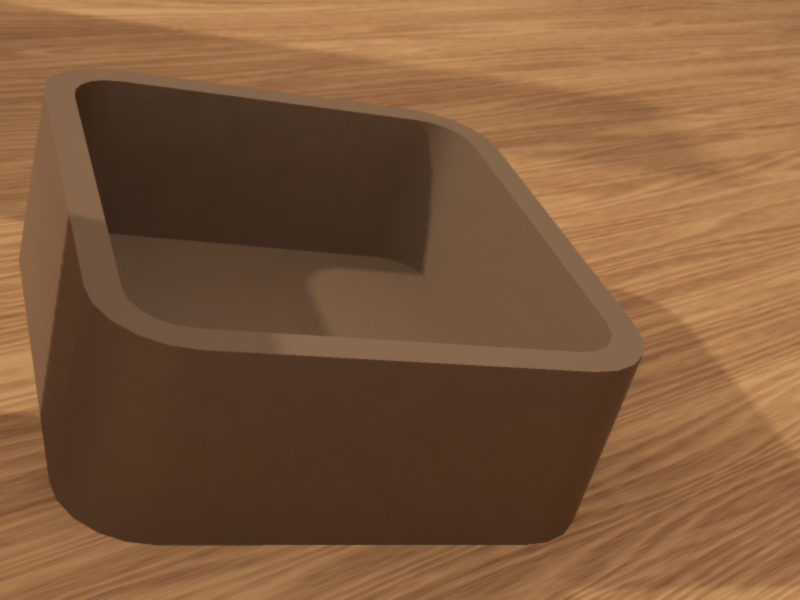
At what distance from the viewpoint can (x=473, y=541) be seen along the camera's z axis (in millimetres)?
295

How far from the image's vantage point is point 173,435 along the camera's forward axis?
0.256 m

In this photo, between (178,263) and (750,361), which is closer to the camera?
(178,263)

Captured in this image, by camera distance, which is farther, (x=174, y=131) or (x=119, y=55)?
(x=119, y=55)

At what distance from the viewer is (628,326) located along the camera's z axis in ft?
0.986

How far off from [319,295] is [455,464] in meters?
0.097

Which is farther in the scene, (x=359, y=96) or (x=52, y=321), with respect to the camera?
(x=359, y=96)

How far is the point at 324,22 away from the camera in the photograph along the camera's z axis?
572mm

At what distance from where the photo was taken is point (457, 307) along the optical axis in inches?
14.60

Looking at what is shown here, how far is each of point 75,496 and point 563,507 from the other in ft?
0.345

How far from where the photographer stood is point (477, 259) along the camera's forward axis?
36.1 cm

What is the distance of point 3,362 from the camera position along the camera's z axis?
0.308m

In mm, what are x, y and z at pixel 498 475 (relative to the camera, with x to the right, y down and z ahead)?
(21, 37, 287)

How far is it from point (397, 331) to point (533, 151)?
0.169m

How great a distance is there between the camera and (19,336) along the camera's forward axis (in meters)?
0.318

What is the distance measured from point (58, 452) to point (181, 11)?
11.94 inches

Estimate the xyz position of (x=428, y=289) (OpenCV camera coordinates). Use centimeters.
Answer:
(0.8, -0.3, 38.5)

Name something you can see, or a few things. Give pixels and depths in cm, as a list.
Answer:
- tray (315, 261): 38.2 cm
